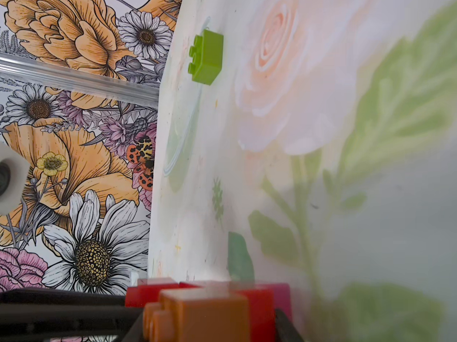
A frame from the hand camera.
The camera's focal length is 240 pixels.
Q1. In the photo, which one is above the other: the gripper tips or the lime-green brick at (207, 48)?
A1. the lime-green brick at (207, 48)

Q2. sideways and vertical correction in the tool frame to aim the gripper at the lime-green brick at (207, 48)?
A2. left 0.006m; up 0.086m

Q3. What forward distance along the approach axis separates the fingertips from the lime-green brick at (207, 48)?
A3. 0.181m

